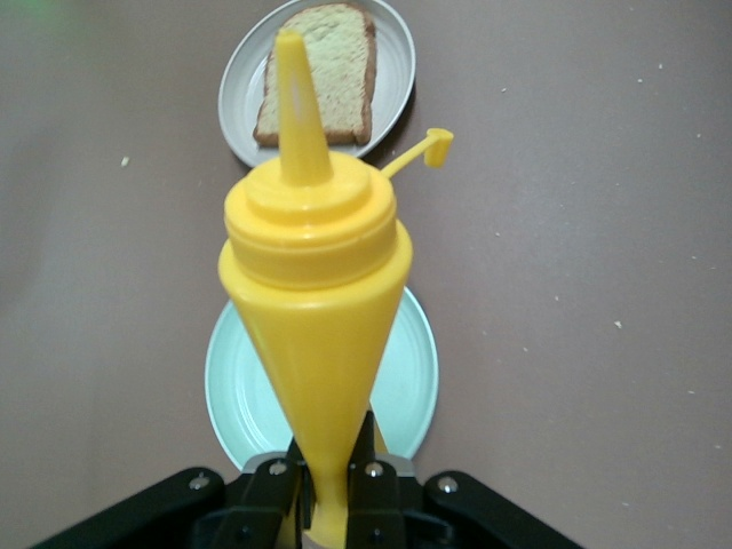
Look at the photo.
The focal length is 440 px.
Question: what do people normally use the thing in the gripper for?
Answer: dispensing condiments or sauces

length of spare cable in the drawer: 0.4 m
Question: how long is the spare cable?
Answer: 0.4 m

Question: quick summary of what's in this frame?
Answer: A gripper is holding a yellow squeeze bottle above a brownish-grey surface with a light teal plate and a white plate that has a slice of bread on it.

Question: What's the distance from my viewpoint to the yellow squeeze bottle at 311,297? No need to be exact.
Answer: About 8 centimeters.

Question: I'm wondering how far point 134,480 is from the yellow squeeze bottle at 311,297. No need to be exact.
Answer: About 42 centimeters.

